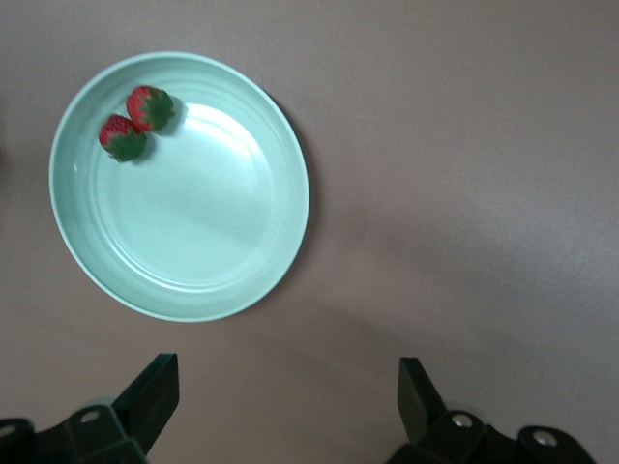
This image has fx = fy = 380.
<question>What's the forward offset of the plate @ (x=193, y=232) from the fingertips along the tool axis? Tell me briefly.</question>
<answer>14.3 cm.</answer>
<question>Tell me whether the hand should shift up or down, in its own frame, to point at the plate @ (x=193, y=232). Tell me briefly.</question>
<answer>Move the gripper up.</answer>
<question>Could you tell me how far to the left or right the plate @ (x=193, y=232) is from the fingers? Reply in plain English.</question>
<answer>8.6 cm to the left to line up with the plate @ (x=193, y=232).</answer>
